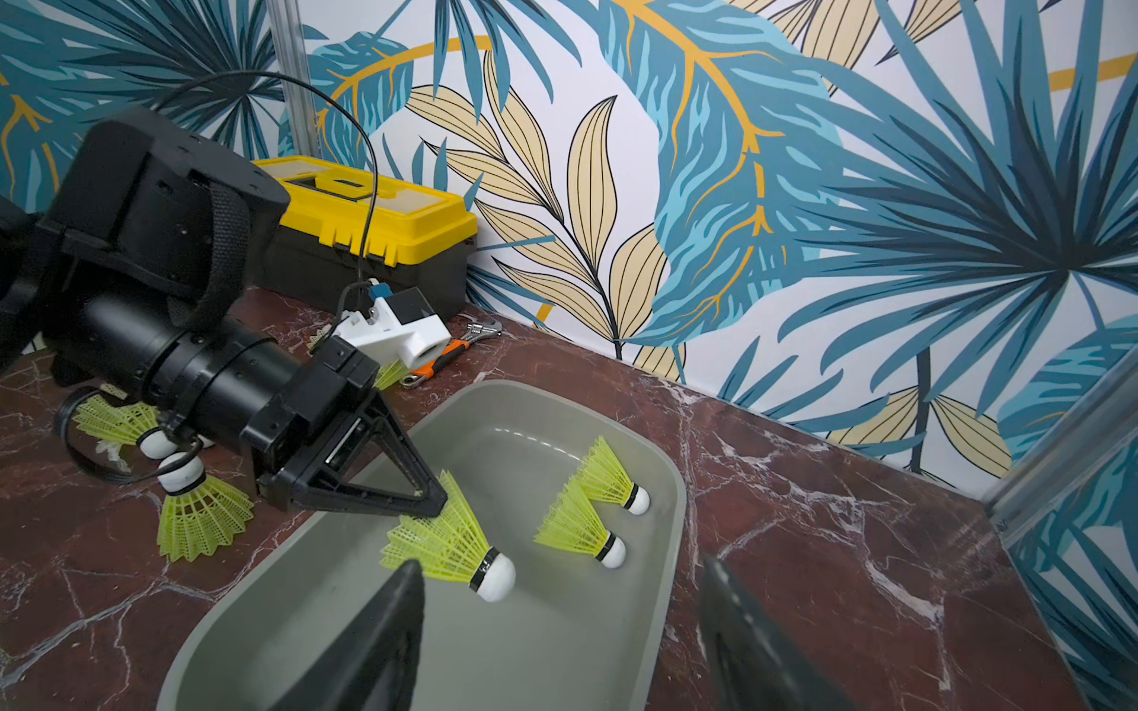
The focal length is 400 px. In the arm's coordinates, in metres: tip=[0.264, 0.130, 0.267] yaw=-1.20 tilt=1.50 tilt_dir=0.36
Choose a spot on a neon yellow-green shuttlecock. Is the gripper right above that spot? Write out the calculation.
Neon yellow-green shuttlecock: pixel (602, 477)
Where the gripper would land: below the image
Offset right in the image ≈ 0.070 m
Offset up in the image ≈ 0.226 m
Image right, in the arm's axes = (cos(yaw), sin(yaw)) = (cos(-1.20), sin(-1.20)) = (0.362, -0.932)
Image up, in the arm's axes = (-sin(yaw), cos(yaw)) = (0.932, 0.362)
Move = offset right × image right + offset up × image up = 0.070 × (0.362, -0.932) + 0.226 × (0.932, 0.362) = (0.236, 0.017) m
Goal = tip + move = (0.264, 0.130) + (0.236, 0.017) = (0.500, 0.147) m
Distance to move = √(0.236² + 0.017²) = 0.237 m
Lined up (within 0.02 m)? 0.237 ≥ 0.02, so no
